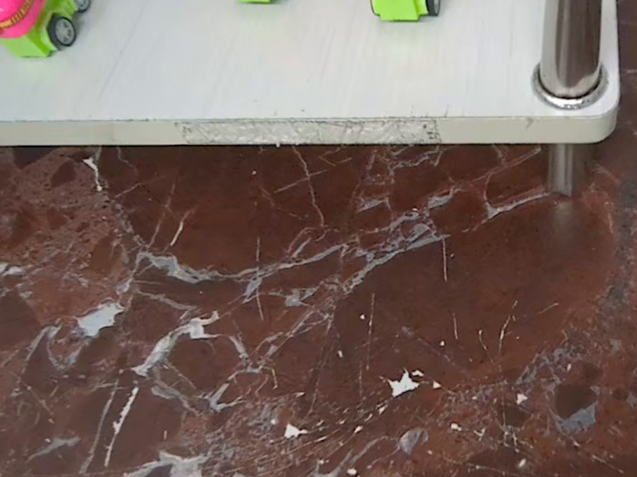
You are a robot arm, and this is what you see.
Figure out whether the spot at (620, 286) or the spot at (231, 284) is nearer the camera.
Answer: The spot at (620, 286).
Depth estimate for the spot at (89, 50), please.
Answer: 34.0 centimeters.
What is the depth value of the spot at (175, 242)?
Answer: 35.0 centimeters.
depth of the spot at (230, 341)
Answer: 31.0 centimeters.
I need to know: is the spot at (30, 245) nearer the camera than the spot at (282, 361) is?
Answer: No.
